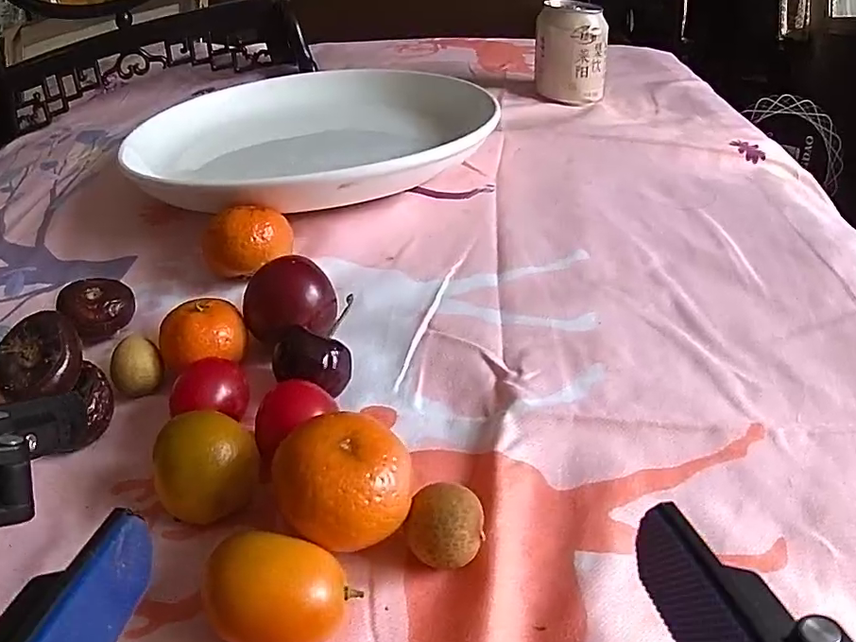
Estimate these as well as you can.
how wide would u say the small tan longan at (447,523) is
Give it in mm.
23 millimeters.
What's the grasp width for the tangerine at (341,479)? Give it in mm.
40 millimeters.
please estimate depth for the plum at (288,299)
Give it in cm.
22.8 centimeters.
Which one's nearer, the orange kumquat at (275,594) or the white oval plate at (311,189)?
The orange kumquat.
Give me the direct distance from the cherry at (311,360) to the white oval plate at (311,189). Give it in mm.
103 millimeters.
